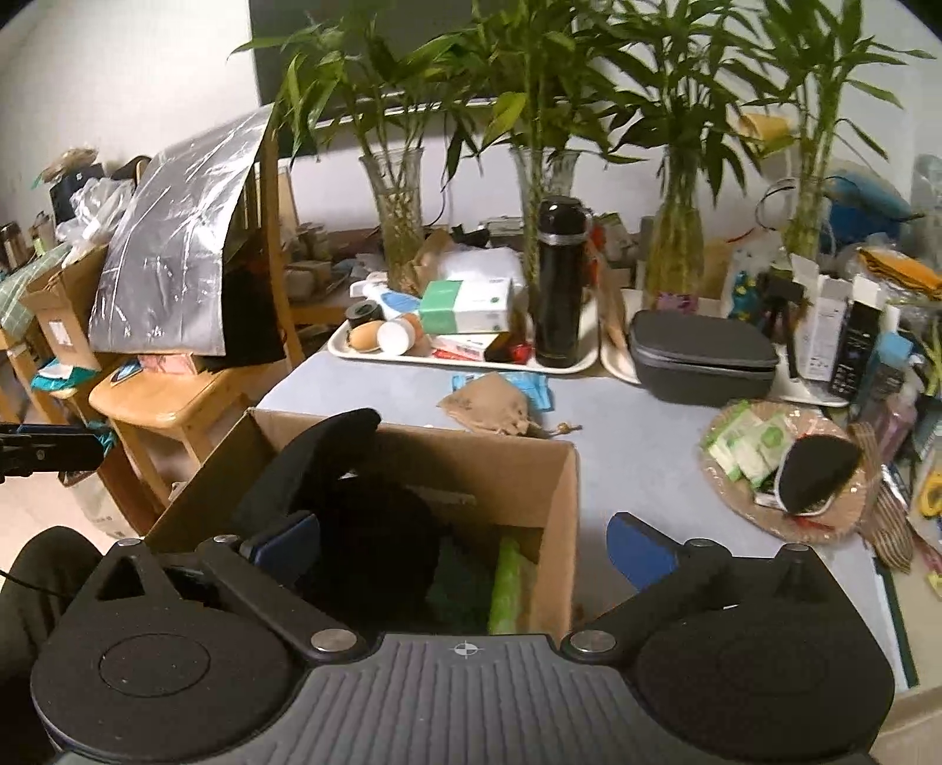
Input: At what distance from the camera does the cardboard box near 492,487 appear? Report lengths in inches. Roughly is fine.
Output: 12 in
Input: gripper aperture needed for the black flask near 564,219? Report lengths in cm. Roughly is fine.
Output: 6 cm
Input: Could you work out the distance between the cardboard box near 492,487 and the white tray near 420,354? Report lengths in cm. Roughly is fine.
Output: 40 cm
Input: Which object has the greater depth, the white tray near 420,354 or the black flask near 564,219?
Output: the white tray
